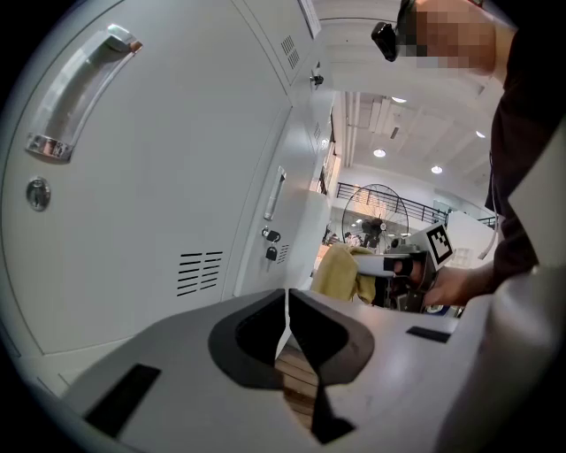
Please give distance of the point at column 375, row 168 from the cloth @ column 340, row 272. 258.4 in
Please give distance of the point at column 339, row 279 from the point at column 378, row 265. 2.4 in
Please give distance of the point at column 197, row 244 from the point at column 300, row 222. 16.4 in
Please give distance of the point at column 346, row 195 from the point at column 314, row 159. 221.1 in
Given the point at column 339, row 279 and the point at column 375, row 168, return the one farther from the camera. the point at column 375, row 168
Where along the depth axis is the cloth @ column 340, row 272, counting from the camera? 6.7 in
In this image, is the point at column 300, row 222 over 10 in away from the camera? yes
